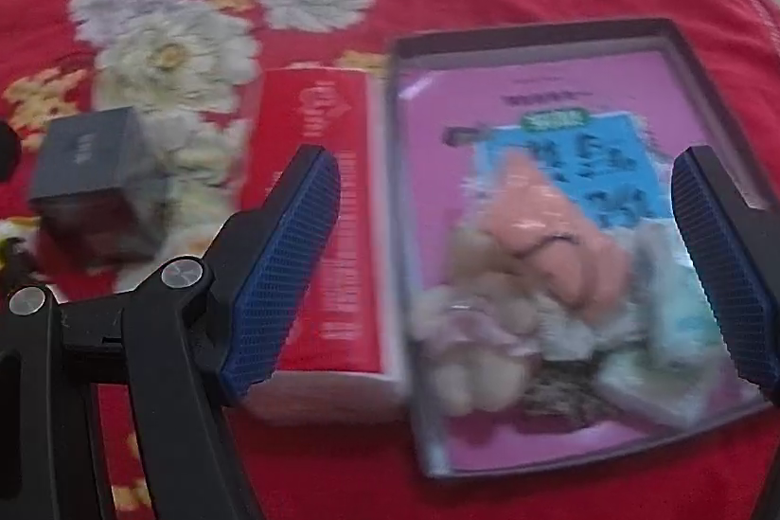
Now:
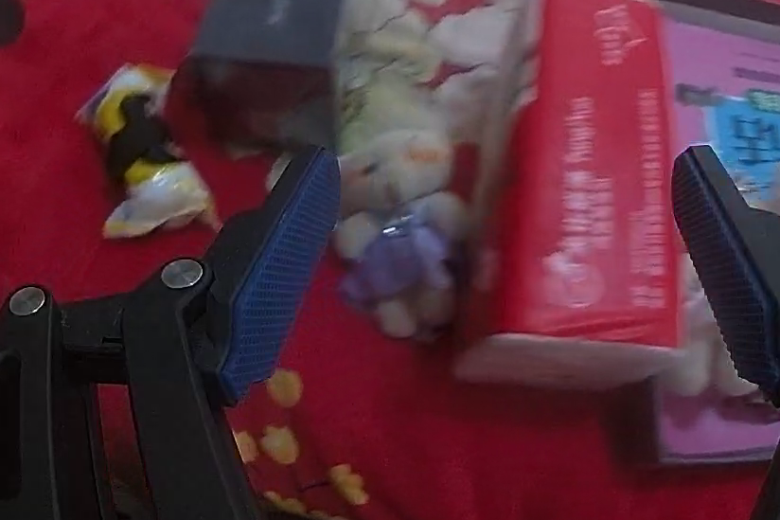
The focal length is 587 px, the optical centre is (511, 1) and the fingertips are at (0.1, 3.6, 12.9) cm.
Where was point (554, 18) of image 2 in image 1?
[267, 107]
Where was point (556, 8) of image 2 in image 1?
[269, 98]
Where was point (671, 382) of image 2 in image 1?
[438, 404]
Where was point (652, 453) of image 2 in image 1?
[424, 471]
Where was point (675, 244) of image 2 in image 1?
[376, 282]
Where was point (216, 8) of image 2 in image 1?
[41, 161]
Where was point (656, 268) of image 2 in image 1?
[349, 305]
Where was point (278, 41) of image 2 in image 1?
[87, 176]
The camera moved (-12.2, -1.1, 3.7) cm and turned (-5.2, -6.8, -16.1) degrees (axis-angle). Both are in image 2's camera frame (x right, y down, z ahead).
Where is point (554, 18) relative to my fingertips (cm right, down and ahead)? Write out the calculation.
Same point in image 1: (267, 107)
Lens distortion: too large to triangulate
Depth ≈ 26.9 cm
Right of the camera = (x - centre x) · depth / focal length = (554 - 511) · 26.9 / 587 = 2.0 cm
Down from the camera = (y - centre y) · depth / focal length = (18 - 1) · 26.9 / 587 = 0.8 cm
From the fingertips = (right, down, depth) - fingertips = (2.0, 0.8, 26.9) - (0.1, 3.6, 12.9) = (1.9, -2.8, 14.0) cm
Would closing now pinch that exact spot? no
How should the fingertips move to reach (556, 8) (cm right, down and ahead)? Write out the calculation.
Same point in image 1: (269, 98)
Lens distortion: too large to triangulate
Depth ≈ 27.3 cm
Right of the camera = (x - centre x) · depth / focal length = (556 - 511) · 27.3 / 587 = 2.1 cm
Down from the camera = (y - centre y) · depth / focal length = (8 - 1) · 27.3 / 587 = 0.3 cm
From the fingertips = (right, down, depth) - fingertips = (2.1, 0.3, 27.3) - (0.1, 3.6, 12.9) = (2.0, -3.3, 14.4) cm
Would closing now pinch that exact spot? no
